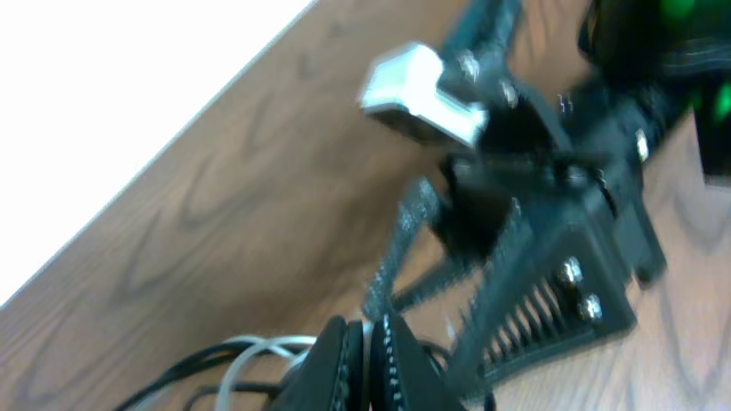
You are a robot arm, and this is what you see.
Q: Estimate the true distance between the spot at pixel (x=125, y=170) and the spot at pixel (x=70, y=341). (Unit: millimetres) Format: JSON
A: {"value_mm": 185}
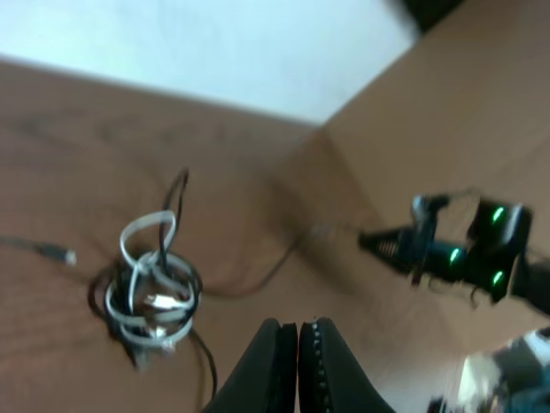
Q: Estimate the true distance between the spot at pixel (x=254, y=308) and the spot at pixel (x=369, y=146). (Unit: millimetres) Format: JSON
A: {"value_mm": 739}
